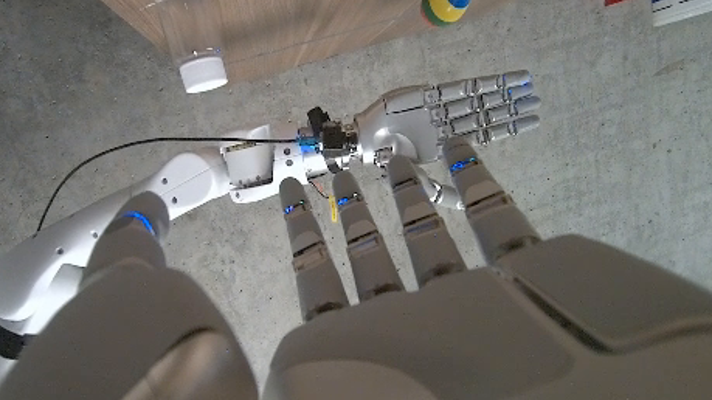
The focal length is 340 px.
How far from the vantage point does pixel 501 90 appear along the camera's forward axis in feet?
1.370

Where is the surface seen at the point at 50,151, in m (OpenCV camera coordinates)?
(-0.727, -0.108, 0.721)

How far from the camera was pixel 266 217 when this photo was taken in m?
0.872

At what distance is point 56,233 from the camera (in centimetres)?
37.3

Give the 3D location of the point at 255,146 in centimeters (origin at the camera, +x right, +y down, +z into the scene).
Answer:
(-12.1, -5.8, 39.6)

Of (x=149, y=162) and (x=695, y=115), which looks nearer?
(x=149, y=162)

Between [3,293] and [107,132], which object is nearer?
[3,293]

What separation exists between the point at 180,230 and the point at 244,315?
0.271 m

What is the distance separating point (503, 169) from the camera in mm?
1040

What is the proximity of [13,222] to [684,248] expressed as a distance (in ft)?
6.352

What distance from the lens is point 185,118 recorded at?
2.603 feet

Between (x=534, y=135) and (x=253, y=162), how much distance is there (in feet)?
2.952

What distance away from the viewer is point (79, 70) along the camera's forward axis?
2.350 feet

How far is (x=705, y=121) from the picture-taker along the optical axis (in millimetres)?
1203

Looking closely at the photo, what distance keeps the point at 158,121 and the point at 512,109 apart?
749mm

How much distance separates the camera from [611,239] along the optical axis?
1.179 meters

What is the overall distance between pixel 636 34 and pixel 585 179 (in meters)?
0.382

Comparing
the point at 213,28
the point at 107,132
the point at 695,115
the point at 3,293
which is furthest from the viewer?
the point at 695,115

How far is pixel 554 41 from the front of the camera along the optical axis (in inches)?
40.30

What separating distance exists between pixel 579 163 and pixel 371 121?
0.919 m

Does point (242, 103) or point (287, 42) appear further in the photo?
point (242, 103)

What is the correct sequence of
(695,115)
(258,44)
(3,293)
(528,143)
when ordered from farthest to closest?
(695,115) > (528,143) > (258,44) > (3,293)

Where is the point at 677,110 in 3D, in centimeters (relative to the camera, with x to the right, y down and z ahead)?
(92.5, -23.9, 117.0)
